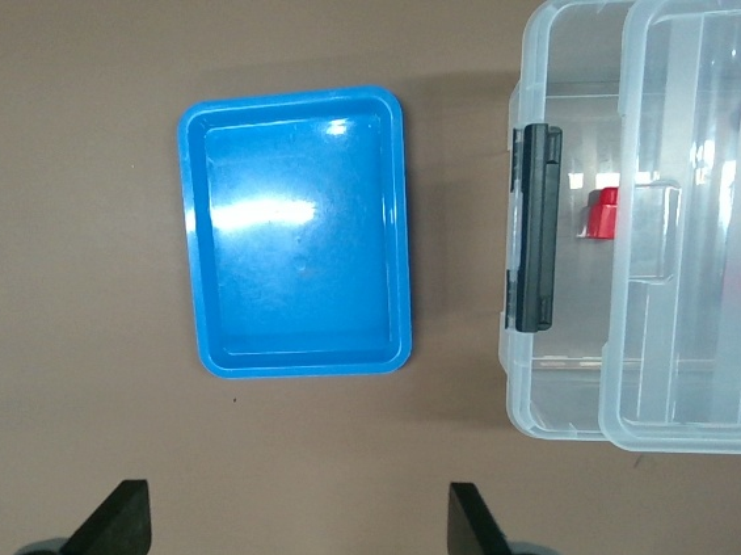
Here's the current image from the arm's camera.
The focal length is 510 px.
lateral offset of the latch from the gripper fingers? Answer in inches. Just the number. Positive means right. 7.4
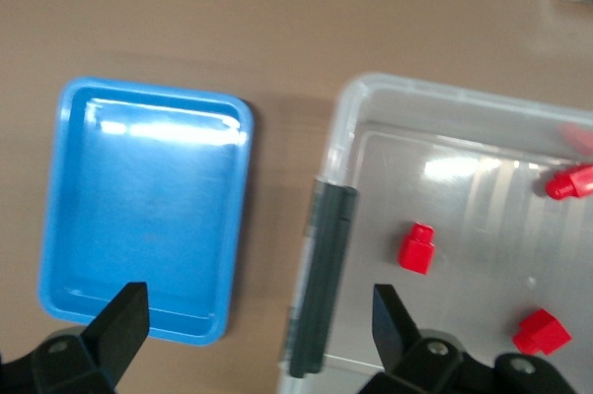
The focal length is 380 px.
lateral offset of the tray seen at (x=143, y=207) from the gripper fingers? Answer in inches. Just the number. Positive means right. -7.3
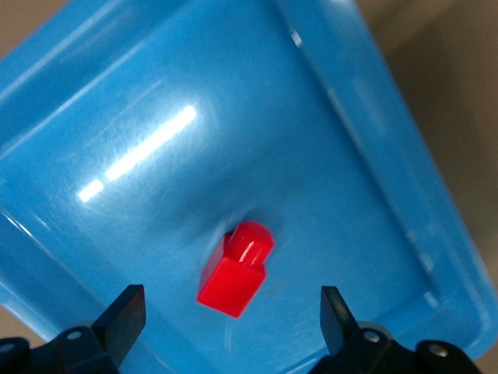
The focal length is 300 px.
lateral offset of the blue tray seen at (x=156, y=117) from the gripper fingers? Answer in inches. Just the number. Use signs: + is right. -1.9
